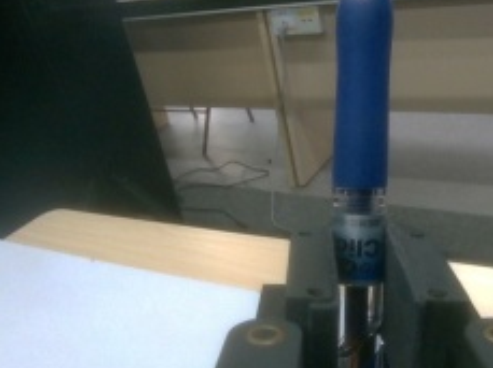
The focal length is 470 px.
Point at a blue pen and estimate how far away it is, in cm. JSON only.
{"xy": [362, 9], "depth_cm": 9.4}
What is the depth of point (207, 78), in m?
1.723
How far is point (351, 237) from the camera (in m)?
0.095
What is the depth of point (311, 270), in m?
0.082
